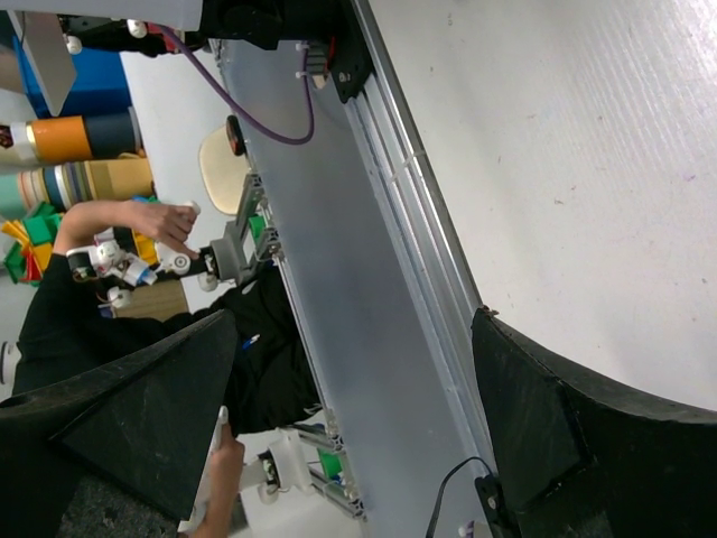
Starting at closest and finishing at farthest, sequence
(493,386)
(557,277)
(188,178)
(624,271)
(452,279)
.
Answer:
(493,386), (624,271), (557,277), (452,279), (188,178)

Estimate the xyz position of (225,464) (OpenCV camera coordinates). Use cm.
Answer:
(-35.4, 49.5, 109.6)

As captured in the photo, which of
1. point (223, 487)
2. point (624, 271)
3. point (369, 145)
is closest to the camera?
point (624, 271)

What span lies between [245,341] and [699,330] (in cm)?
99.5

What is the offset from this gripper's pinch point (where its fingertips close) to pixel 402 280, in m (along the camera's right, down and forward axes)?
(0.044, -0.003, 0.333)

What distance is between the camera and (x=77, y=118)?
2340 millimetres

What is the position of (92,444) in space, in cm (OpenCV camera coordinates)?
(-4.6, 3.0, 7.3)

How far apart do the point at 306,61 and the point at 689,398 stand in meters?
0.525

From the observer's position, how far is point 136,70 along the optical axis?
2364 millimetres

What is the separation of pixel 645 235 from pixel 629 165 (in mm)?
39

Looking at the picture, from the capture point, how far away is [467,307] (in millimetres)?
387

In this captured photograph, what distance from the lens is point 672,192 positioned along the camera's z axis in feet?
0.721

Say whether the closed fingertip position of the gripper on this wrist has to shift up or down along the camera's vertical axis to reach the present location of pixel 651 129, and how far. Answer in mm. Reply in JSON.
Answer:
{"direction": "up", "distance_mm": 88}

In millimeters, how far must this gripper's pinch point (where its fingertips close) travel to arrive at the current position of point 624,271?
185

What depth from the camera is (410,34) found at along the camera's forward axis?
377mm

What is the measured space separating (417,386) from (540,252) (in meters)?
0.259

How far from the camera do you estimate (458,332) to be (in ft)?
1.339

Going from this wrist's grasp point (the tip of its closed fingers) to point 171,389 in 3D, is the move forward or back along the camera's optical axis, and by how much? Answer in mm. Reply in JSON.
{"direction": "back", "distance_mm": 48}

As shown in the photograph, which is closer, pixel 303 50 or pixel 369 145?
pixel 369 145

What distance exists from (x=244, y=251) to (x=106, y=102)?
1.966m

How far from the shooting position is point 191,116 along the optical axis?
2187 millimetres

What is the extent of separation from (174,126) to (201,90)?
231 millimetres

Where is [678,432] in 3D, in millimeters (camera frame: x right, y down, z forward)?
(35, 19, 49)

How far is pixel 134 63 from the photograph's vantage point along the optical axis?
236.0 cm

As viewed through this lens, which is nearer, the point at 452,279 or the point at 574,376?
the point at 574,376

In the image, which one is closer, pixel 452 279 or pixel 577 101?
pixel 577 101

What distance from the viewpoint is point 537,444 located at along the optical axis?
0.091 m
